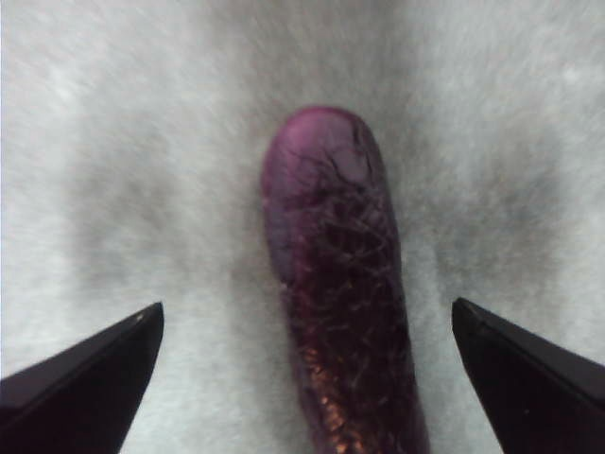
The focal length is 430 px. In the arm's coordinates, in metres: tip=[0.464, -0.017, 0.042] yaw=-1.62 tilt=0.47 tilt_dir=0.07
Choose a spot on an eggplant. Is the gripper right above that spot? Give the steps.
Eggplant: pixel (340, 285)
Spot straight below the gripper: (309, 314)
Error right in the image ~ 0.010 m
Error up in the image ~ 0.009 m
Image right, in the arm's axes = (cos(yaw), sin(yaw)) = (cos(-1.62), sin(-1.62)) = (-0.049, -0.999)
Image up, in the arm's axes = (-sin(yaw), cos(yaw)) = (0.999, -0.049)
Move = error right * image right + error up * image up = 0.010 * (-0.049, -0.999) + 0.009 * (0.999, -0.049) = (0.009, -0.010) m
Goal = tip + move = (0.464, -0.017) + (0.009, -0.010) = (0.473, -0.027) m
Distance to move = sqrt(0.009**2 + (-0.010)**2) = 0.013 m
Lined up (within 0.02 m)? 0.013 < 0.02, so yes
